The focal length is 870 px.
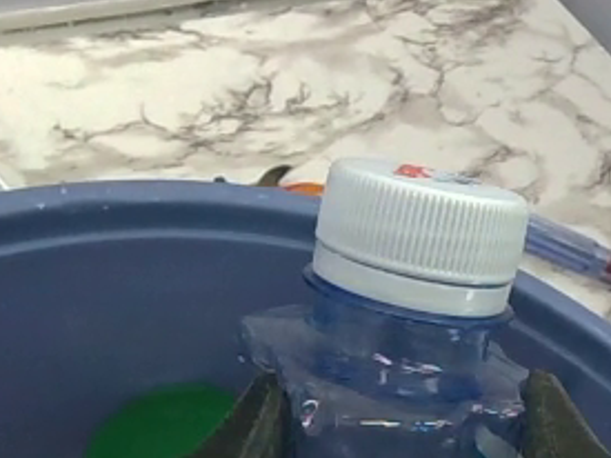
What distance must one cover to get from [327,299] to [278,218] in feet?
0.189

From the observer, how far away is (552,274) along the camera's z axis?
0.562m

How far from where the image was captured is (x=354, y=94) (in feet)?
2.107

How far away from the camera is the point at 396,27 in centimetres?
70.6

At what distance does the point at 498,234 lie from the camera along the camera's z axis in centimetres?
12.8

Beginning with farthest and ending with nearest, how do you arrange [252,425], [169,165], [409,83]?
[409,83] → [169,165] → [252,425]

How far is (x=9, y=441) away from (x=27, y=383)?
0.060 ft

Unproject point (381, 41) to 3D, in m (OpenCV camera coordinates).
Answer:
(0.060, -0.146, 0.691)

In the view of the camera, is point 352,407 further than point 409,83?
No

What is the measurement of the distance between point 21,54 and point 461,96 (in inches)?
12.01

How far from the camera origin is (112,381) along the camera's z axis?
21.2 cm

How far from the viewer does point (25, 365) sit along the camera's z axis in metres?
0.200

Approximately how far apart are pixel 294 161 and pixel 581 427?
1.587ft

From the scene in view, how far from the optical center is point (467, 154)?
624mm

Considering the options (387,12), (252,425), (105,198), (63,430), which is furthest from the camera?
(387,12)

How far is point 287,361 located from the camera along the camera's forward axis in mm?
137

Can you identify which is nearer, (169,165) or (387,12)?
(169,165)

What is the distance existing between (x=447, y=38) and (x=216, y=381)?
547 mm

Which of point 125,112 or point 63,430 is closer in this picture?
point 63,430

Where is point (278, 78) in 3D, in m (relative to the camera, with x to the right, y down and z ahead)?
(-0.017, -0.106, 0.638)

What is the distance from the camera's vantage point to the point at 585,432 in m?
0.109

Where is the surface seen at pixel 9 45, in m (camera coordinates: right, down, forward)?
(-0.188, -0.118, 0.610)

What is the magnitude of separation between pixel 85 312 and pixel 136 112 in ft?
1.339
